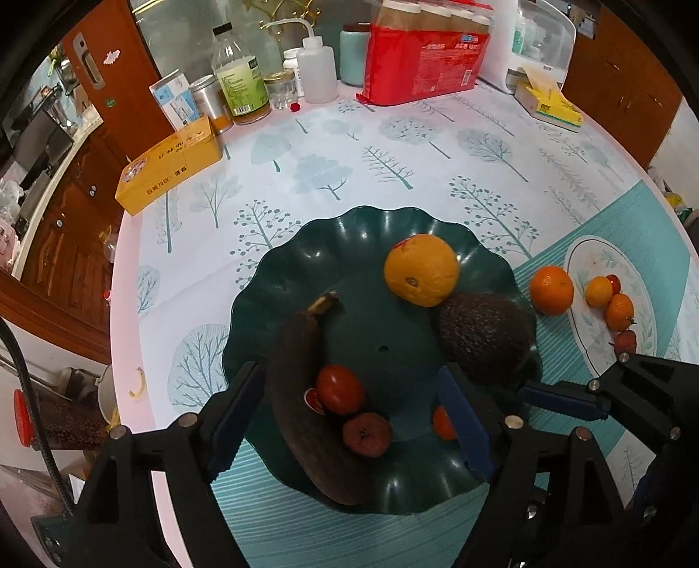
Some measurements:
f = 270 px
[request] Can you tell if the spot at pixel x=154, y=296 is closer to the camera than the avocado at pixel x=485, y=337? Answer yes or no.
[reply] No
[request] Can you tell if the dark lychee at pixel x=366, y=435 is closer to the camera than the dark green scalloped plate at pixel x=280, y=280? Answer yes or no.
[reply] Yes
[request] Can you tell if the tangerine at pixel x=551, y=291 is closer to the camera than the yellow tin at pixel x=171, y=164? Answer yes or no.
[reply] Yes
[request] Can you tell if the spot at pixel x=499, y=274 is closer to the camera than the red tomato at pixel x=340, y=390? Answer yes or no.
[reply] No
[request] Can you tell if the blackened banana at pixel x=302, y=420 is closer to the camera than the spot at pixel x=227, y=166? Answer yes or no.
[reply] Yes
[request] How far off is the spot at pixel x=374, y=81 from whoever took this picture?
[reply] 0.315 m from the camera.
